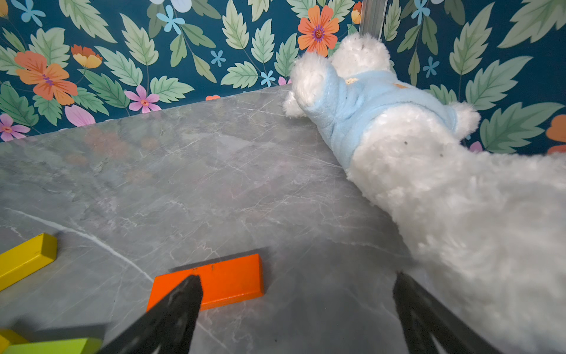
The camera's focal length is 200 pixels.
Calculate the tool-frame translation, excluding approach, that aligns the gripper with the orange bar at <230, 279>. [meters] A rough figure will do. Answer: 0.05 meters to the left, then 0.06 meters down
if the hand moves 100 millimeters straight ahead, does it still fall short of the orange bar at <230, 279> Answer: no
